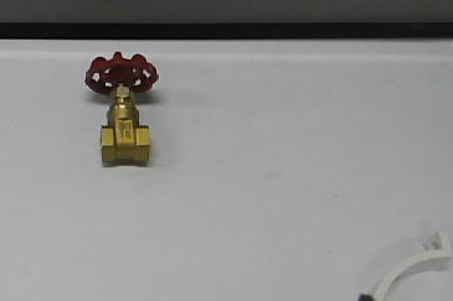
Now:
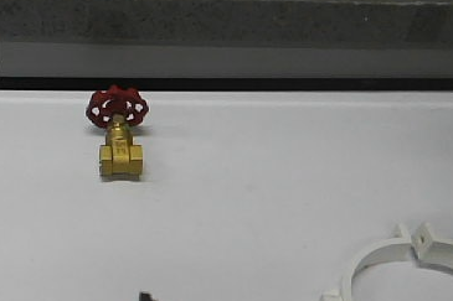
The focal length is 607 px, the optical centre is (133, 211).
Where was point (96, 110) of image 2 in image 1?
[96, 76]
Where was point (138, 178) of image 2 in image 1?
[145, 164]
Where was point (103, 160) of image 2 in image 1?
[105, 145]
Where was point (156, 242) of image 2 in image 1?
[164, 248]
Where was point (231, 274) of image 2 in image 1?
[246, 290]
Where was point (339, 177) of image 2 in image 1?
[374, 162]
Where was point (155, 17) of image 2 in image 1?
out of view
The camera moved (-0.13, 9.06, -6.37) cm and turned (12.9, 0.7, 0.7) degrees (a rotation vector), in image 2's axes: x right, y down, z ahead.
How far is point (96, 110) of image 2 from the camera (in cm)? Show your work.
Same point in image 1: (96, 76)
Lens distortion: small
Corrected for the turn = (96, 76) rotated by (-12.9, -0.7, -0.7) degrees = (89, 215)
Shift in y = 215 − 110 = 105 px
Pixels from centre = 215 − 211 = 4 px
Depth = (focal length × move down − pixels from centre × move ahead) ÷ shift = (607 × 9.06 − 4 × (-6.37)) ÷ 105 = (5499.42 − (-25.48)) ÷ 105 = 5524.9 ÷ 105 = 52.6 cm
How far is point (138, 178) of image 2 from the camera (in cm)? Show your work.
Same point in image 1: (145, 164)
Lens distortion: small
Corrected for the turn = (145, 164) rotated by (-12.9, -0.7, -0.7) degrees = (138, 301)
Shift in y = 301 − 178 = 123 px
Pixels from centre = 301 − 211 = 90 px
Depth = (focal length × move down − pixels from centre × move ahead) ÷ shift = (607 × 9.06 − 90 × (-6.37)) ÷ 123 = (5499.42 − (-573.3)) ÷ 123 = 6072.72 ÷ 123 = 49.4 cm
